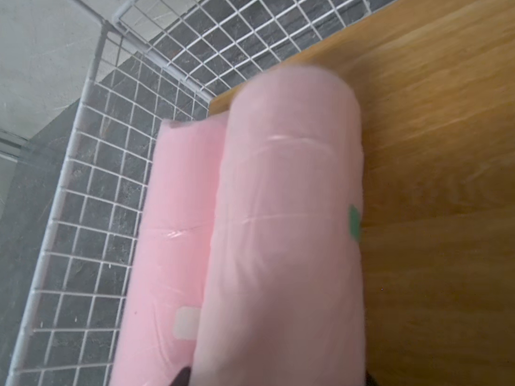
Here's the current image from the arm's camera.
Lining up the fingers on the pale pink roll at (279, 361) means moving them 0.0 cm right and 2.3 cm up.
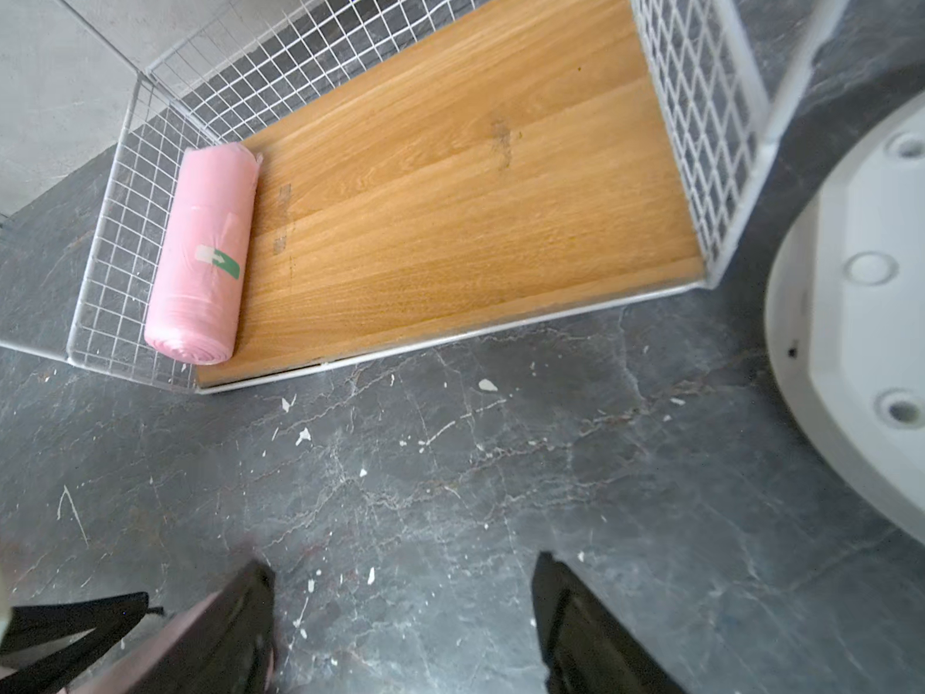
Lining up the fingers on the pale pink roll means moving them 12.3 cm left and 2.2 cm up.
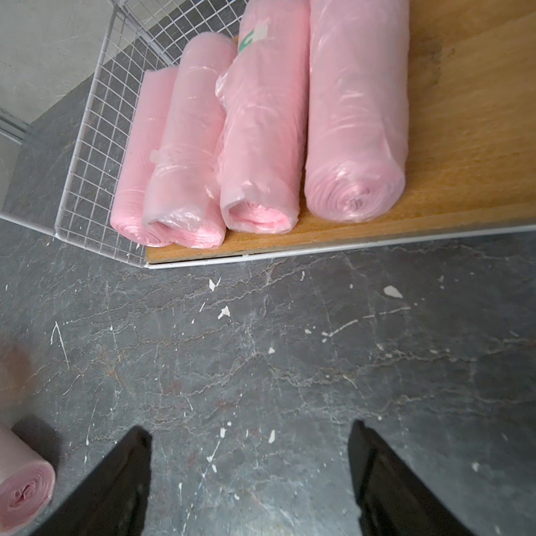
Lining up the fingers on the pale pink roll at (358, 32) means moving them 4.6 cm right and 11.7 cm up.
